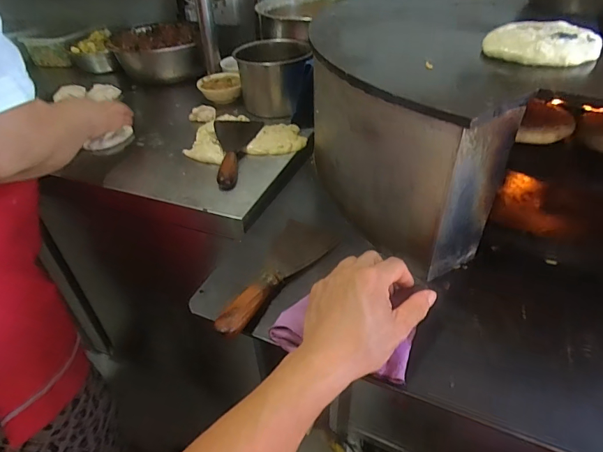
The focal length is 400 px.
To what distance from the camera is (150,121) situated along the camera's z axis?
931mm

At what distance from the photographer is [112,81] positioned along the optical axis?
0.983m

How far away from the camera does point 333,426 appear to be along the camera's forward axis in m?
0.928

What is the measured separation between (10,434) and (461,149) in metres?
0.674

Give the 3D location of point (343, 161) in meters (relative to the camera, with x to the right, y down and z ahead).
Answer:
(0.051, -0.079, 0.497)

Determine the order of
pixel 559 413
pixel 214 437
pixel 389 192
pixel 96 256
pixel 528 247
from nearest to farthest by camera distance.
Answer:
pixel 214 437 < pixel 559 413 < pixel 389 192 < pixel 528 247 < pixel 96 256

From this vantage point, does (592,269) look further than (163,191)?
No

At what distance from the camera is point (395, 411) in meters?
0.926

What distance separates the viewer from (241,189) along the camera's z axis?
57.8 cm

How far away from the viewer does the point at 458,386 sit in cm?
36.2

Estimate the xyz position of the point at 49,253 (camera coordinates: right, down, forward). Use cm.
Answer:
(-48.1, 5.2, 76.6)

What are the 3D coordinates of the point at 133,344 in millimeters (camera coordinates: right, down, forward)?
(-449, 316, 1079)

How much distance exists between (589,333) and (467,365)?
123 millimetres

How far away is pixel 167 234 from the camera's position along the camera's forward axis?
102.7 cm

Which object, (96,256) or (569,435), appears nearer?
(569,435)

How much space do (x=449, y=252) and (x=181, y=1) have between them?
3.081 feet

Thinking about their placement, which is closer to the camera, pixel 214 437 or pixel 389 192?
pixel 214 437

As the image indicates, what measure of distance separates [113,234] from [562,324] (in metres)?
0.865

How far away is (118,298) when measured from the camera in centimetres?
98.6

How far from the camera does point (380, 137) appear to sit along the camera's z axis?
40.6cm

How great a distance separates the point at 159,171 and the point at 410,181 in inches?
15.36

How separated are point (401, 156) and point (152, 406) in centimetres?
111.0

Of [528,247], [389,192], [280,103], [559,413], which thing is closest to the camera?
[559,413]
